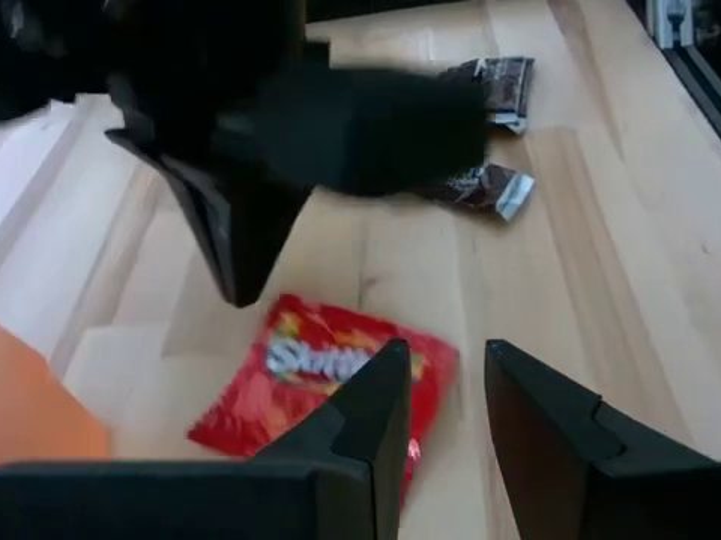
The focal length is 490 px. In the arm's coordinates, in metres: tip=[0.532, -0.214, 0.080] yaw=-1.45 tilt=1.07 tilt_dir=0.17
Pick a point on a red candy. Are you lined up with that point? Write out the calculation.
Red candy: pixel (317, 339)
Spot straight below the gripper: (455, 473)
Gap right in the picture ≈ -0.054 m
Gap up in the picture ≈ 0.055 m
Picture right, in the arm's axes = (cos(yaw), sin(yaw)) = (cos(-1.45), sin(-1.45)) = (0.121, -0.993)
Picture up, in the arm's axes = (-sin(yaw), cos(yaw)) = (0.993, 0.121)
Move = gap right × picture right + gap up × picture up = -0.054 × (0.121, -0.993) + 0.055 × (0.993, 0.121) = (0.048, 0.060) m
Target = tip + move = (0.532, -0.214) + (0.048, 0.060) = (0.580, -0.154) m
Distance to move = √(0.048² + 0.060²) = 0.077 m
Lined up (within 0.02 m)? 0.077 ≥ 0.02, so no
